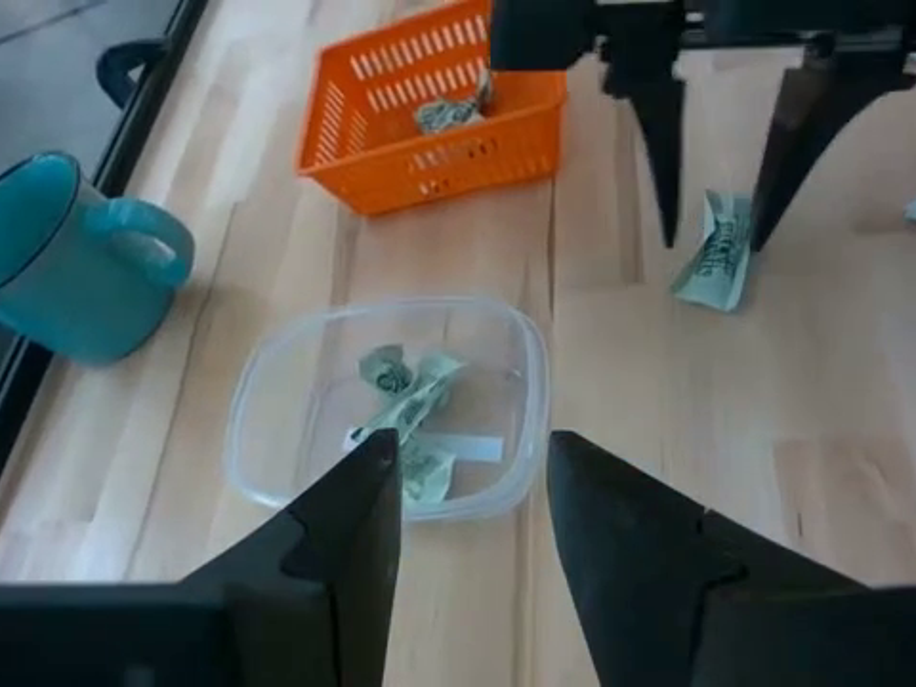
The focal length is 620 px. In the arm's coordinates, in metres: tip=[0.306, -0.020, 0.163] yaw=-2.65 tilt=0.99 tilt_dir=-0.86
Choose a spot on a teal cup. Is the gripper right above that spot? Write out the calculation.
Teal cup: pixel (67, 260)
Going straight down, the gripper lands at: (583, 628)
Gap right in the picture ≈ -0.248 m
Gap up in the picture ≈ 0.194 m
Picture right, in the arm's axes = (cos(yaw), sin(yaw)) = (cos(-2.65), sin(-2.65)) = (-0.882, -0.472)
Picture up, in the arm's axes = (-sin(yaw), cos(yaw)) = (0.472, -0.882)
Move = gap right × picture right + gap up × picture up = -0.248 × (-0.882, -0.472) + 0.194 × (0.472, -0.882) = (0.310, -0.054) m
Goal = tip + move = (0.306, -0.020) + (0.310, -0.054) = (0.616, -0.074) m
Distance to move = √(0.310² + (-0.054)²) = 0.315 m
Lined up (within 0.02 m)? 0.315 ≥ 0.02, so no
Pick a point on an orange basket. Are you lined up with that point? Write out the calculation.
Orange basket: pixel (390, 168)
Going straight down, the gripper lands at: (583, 628)
Gap right in the picture ≈ -0.063 m
Gap up in the picture ≈ 0.226 m
Picture right, in the arm's axes = (cos(yaw), sin(yaw)) = (cos(-2.65), sin(-2.65)) = (-0.882, -0.472)
Picture up, in the arm's axes = (-sin(yaw), cos(yaw)) = (0.472, -0.882)
Move = gap right × picture right + gap up × picture up = -0.063 × (-0.882, -0.472) + 0.226 × (0.472, -0.882) = (0.162, -0.170) m
Goal = tip + move = (0.306, -0.020) + (0.162, -0.170) = (0.468, -0.190) m
Distance to move = √(0.162² + (-0.170)²) = 0.235 m
Lined up (within 0.02 m)? 0.235 ≥ 0.02, so no
